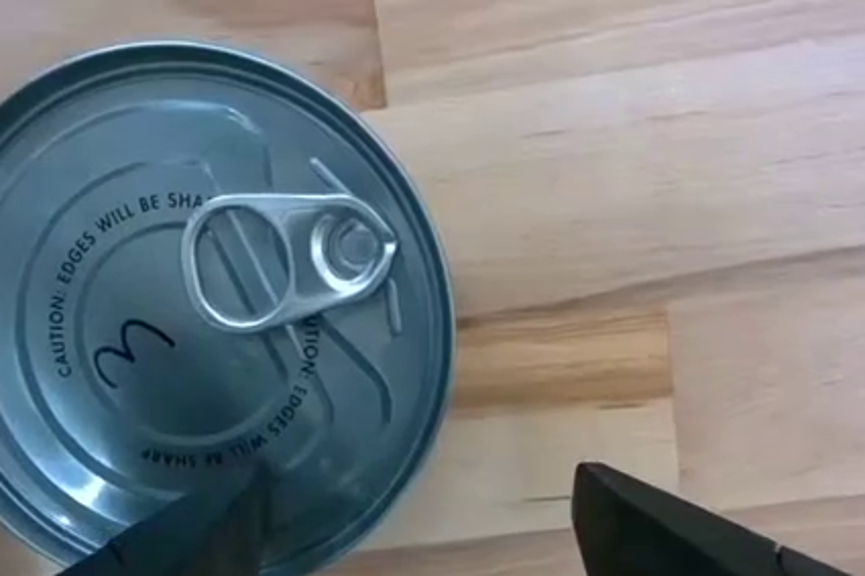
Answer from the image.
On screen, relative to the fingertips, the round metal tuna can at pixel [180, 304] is higher.
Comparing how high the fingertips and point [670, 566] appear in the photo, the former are higher.
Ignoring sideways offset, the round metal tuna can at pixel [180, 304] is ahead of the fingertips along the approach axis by 11 millimetres.
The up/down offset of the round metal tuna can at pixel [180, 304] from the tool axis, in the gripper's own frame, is 28 millimetres up.
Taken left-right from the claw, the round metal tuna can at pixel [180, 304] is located 41 millimetres left.
